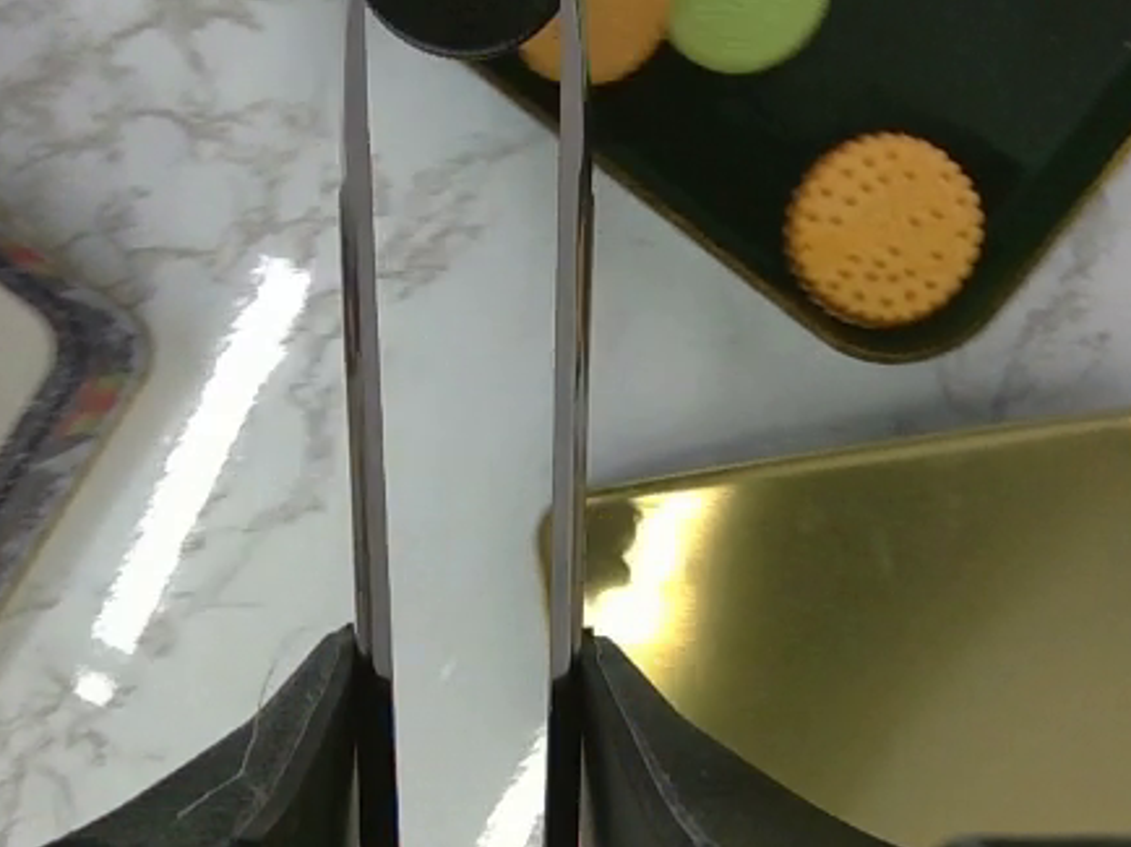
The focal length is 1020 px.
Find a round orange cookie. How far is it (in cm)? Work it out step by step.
Position in the image: (884, 217)
Edge pixels: (815, 299), (953, 160)
Span in the image = √((953 - 815)² + (299 - 160)²) = 196 px
Real span ≈ 4.8 cm
Depth = focal length · real span / span in the image = 1020 · 4.8 / 196 = 25.0 cm
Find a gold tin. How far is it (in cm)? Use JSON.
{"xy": [952, 634], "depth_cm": 28.6}
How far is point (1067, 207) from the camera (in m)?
0.25
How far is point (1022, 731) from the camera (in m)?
0.29
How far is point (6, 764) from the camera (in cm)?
31.4
